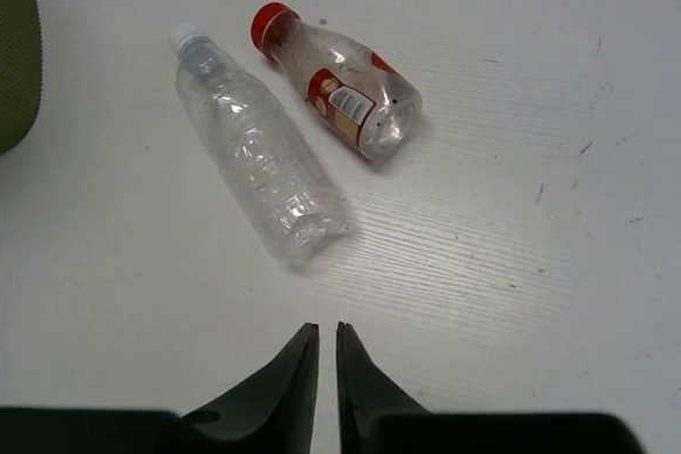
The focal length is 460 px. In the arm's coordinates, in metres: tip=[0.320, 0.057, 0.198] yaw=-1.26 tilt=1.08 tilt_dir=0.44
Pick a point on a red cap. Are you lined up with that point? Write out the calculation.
Red cap: pixel (258, 29)
Going straight down, the gripper lands at: (394, 350)
Error right in the picture ≈ -0.099 m
Error up in the picture ≈ 0.244 m
Picture right, in the arm's axes = (cos(yaw), sin(yaw)) = (cos(-1.26), sin(-1.26)) = (0.306, -0.952)
Picture up, in the arm's axes = (-sin(yaw), cos(yaw)) = (0.952, 0.306)
Move = error right * picture right + error up * picture up = -0.099 * (0.306, -0.952) + 0.244 * (0.952, 0.306) = (0.202, 0.169) m
Target = tip + move = (0.320, 0.057) + (0.202, 0.169) = (0.522, 0.226) m
Distance to move = sqrt(0.202^2 + 0.169^2) = 0.263 m
Lined up (within 0.02 m)? 0.263 >= 0.02, so no
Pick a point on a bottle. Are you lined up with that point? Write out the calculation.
Bottle: pixel (371, 107)
Going straight down, the gripper lands at: (394, 350)
Error right in the picture ≈ -0.007 m
Error up in the picture ≈ 0.158 m
Picture right, in the arm's axes = (cos(yaw), sin(yaw)) = (cos(-1.26), sin(-1.26)) = (0.306, -0.952)
Picture up, in the arm's axes = (-sin(yaw), cos(yaw)) = (0.952, 0.306)
Move = error right * picture right + error up * picture up = -0.007 * (0.306, -0.952) + 0.158 * (0.952, 0.306) = (0.148, 0.055) m
Target = tip + move = (0.320, 0.057) + (0.148, 0.055) = (0.468, 0.112) m
Distance to move = sqrt(0.148^2 + 0.055^2) = 0.158 m
Lined up (within 0.02 m)? 0.158 >= 0.02, so no
